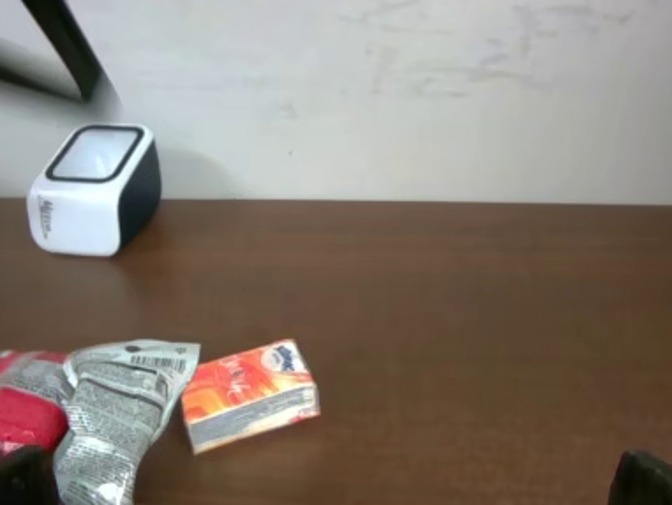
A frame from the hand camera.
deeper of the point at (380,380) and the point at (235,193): point at (235,193)
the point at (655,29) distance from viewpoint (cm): 53.0
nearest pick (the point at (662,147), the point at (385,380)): point at (385,380)
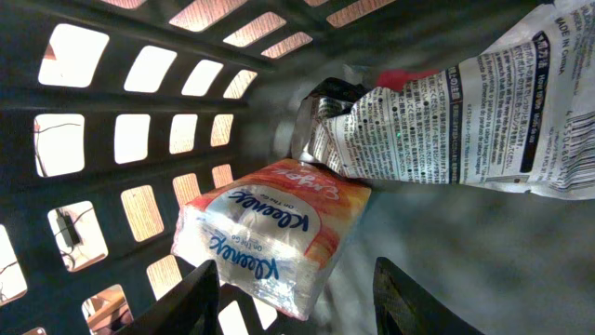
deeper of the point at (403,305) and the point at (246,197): point at (246,197)
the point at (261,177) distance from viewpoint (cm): 12.0
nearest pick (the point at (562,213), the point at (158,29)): point at (158,29)
